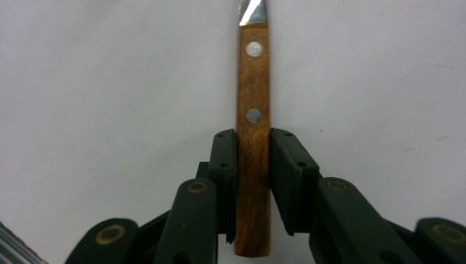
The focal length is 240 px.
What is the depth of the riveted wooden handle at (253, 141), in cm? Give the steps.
Physical size ≈ 1.1 cm
Endpoints: (239, 141), (268, 141)
Size in pixels = 268 - 239 = 29 px
Depth = focal length × physical size / size in pixels = 240 × 1.1 / 29 = 9.1 cm
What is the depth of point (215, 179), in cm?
6.9
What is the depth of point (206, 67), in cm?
11.0
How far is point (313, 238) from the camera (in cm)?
6.8
